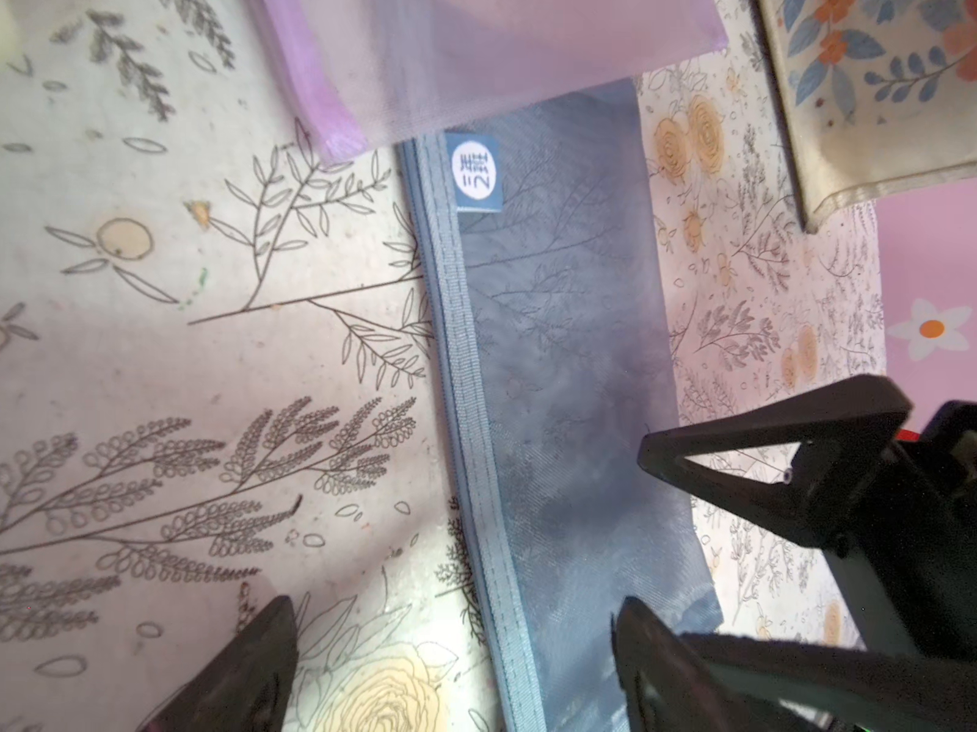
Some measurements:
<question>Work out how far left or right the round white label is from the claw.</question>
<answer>Probably 4mm to the right.</answer>
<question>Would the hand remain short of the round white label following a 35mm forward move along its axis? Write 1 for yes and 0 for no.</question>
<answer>1</answer>
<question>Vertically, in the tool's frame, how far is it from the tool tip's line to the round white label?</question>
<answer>It's 87mm up.</answer>
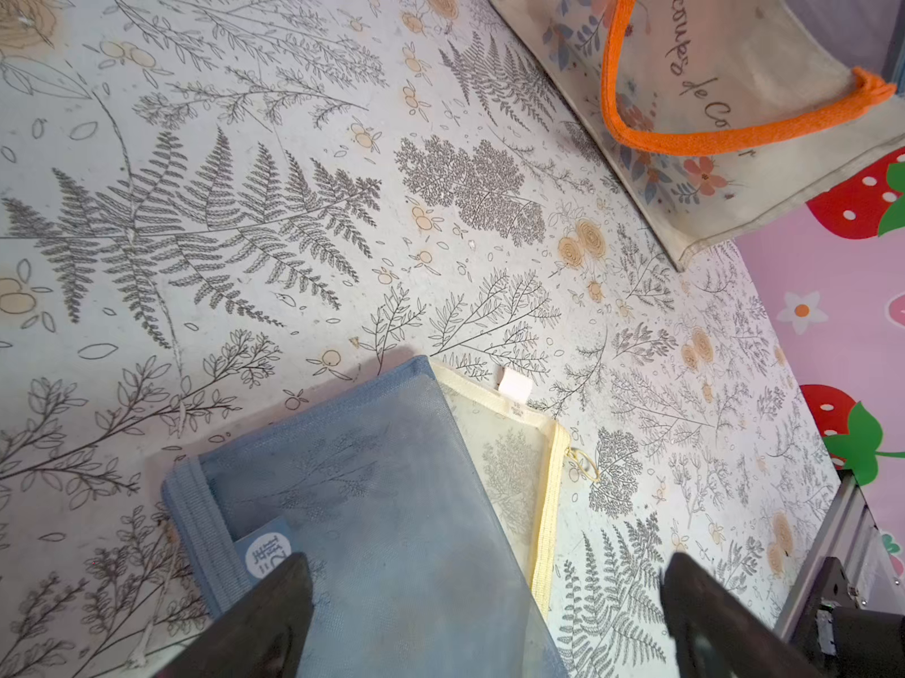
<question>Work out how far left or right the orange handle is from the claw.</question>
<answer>Probably 162mm to the right.</answer>
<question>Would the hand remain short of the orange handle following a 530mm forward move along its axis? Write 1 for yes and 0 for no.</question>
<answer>0</answer>
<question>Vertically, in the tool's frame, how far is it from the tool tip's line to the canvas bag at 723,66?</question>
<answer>It's 136mm up.</answer>
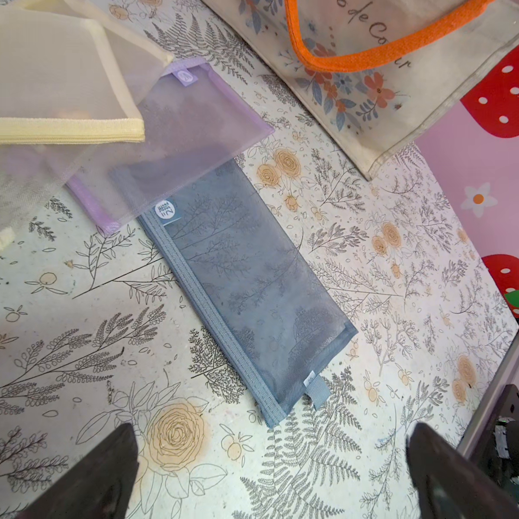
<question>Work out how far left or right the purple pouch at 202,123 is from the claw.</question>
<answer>Probably 77mm to the left.</answer>
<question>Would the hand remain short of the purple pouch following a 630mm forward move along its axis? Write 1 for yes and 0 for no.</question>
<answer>0</answer>
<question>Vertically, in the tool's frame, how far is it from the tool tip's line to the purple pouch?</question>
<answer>It's 79mm up.</answer>
